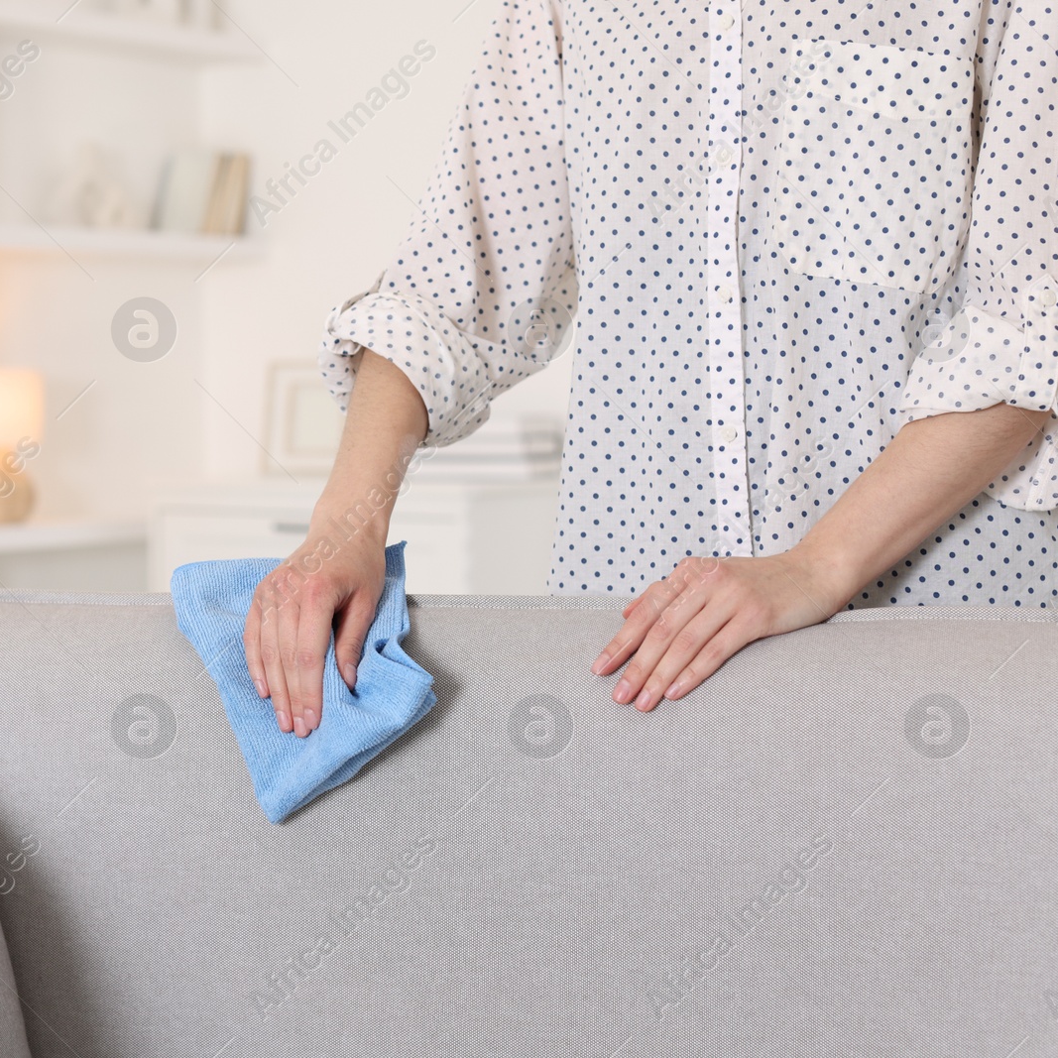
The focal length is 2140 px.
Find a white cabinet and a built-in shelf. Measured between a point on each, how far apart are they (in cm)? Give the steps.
White cabinet: pixel (419, 518), depth ≈ 339.0 cm
Built-in shelf: pixel (99, 241), depth ≈ 378.7 cm
Gap across the image ≈ 74.0 cm
Depth gap = 378.7 - 339.0 = 39.7 cm
Distance = √(gap across the image² + depth gap²) = √(74.0² + 39.7²) = 84.0 cm
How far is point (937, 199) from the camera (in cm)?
209.2
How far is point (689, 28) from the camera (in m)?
2.16
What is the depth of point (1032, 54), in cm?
204.1
